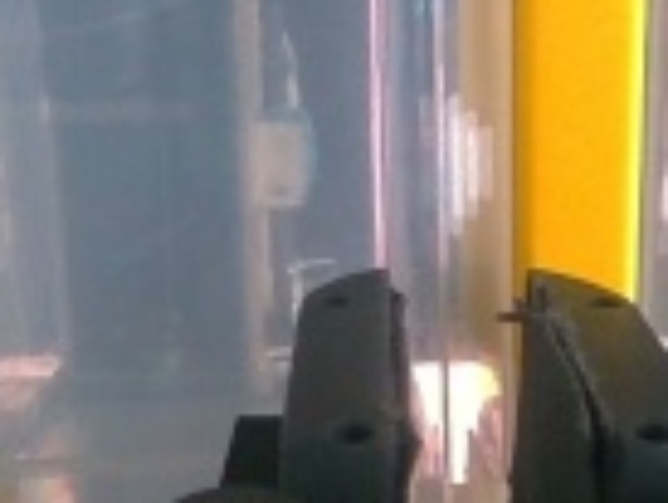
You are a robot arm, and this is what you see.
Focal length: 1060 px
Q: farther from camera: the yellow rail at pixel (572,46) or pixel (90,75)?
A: pixel (90,75)
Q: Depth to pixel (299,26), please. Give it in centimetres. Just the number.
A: 16.1
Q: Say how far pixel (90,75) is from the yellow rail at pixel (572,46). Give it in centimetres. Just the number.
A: 8.5
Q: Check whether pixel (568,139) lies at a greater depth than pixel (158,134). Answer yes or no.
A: no
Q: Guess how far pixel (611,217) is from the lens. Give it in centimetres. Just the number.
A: 10.9
